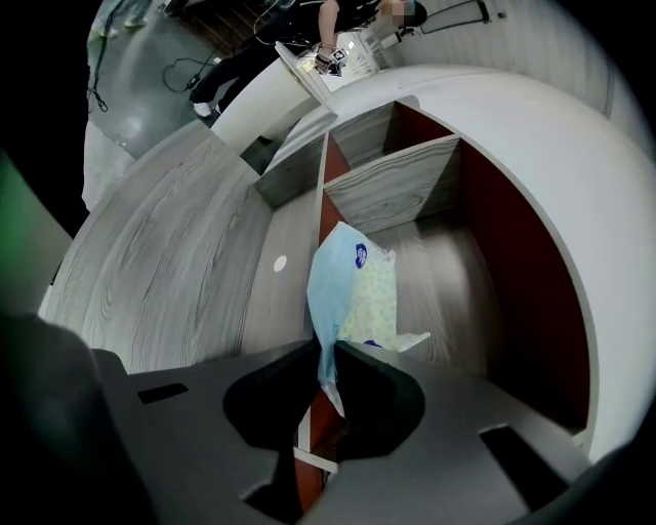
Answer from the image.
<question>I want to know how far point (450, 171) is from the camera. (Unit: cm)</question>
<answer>Maybe 16.9 cm.</answer>
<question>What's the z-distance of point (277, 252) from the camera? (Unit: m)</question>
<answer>Somewhere near 0.459 m.</answer>
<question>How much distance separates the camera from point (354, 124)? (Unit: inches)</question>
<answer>Maybe 13.8 in.</answer>
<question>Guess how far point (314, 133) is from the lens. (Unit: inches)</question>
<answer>About 36.3 in.</answer>
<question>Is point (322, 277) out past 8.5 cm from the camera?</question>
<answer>Yes.</answer>
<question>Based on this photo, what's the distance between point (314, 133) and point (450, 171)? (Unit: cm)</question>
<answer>Approximately 112.6 cm.</answer>
